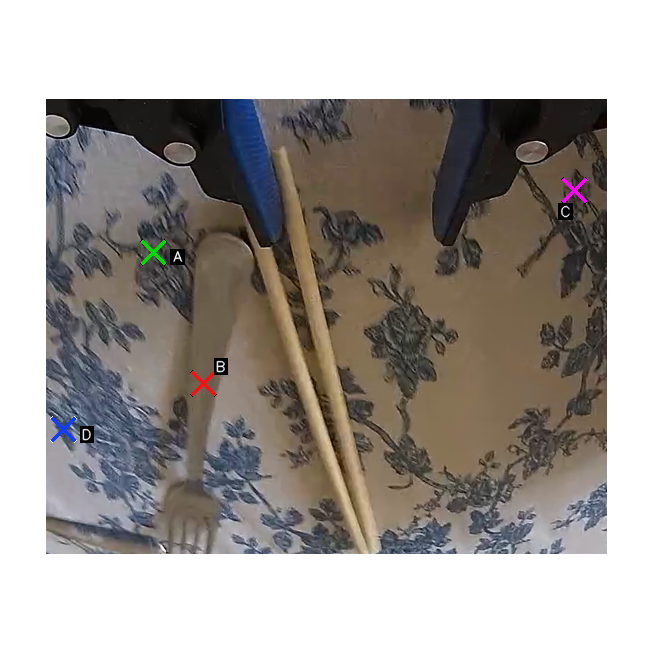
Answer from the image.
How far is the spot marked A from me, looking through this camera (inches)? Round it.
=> 5 inches
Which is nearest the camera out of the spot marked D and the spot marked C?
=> the spot marked C
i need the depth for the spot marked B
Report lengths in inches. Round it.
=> 6 inches
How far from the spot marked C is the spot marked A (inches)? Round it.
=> 6 inches
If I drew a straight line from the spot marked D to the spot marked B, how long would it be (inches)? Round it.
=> 3 inches
